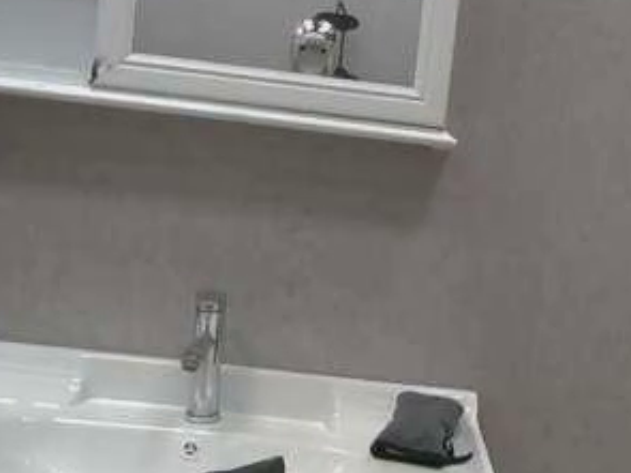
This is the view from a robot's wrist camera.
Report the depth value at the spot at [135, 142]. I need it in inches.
That's 50.2 inches.
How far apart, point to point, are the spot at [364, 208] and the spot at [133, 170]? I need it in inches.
Around 13.5 inches.
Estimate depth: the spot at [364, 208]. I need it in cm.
Maybe 125.1 centimetres.
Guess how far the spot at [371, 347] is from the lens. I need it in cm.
126.6 centimetres.
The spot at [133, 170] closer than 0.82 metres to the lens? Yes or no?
No
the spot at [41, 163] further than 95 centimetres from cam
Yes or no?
Yes
